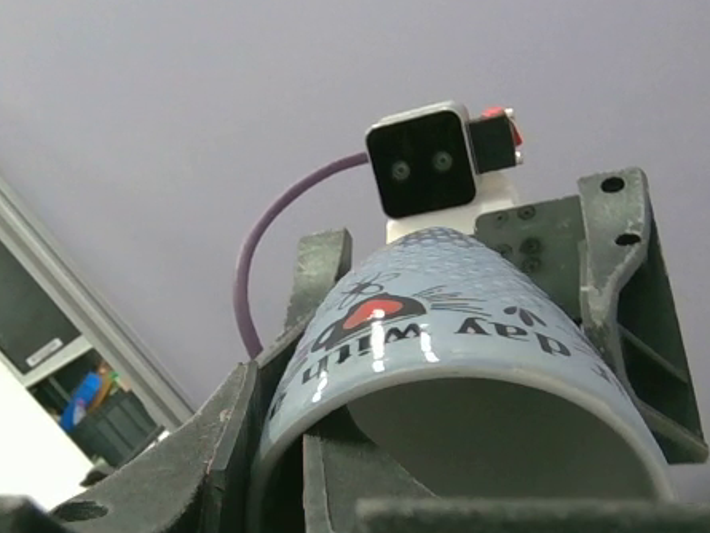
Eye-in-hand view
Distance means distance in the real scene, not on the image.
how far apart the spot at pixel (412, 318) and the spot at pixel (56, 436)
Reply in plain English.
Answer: About 438.6 centimeters apart.
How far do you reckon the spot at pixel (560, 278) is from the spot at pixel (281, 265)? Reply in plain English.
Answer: I get 48.2 centimeters.
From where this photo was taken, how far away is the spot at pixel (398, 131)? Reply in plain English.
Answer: Looks like 29.6 centimeters.
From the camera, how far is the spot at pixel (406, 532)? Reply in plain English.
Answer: Roughly 3.3 centimeters from the viewpoint.
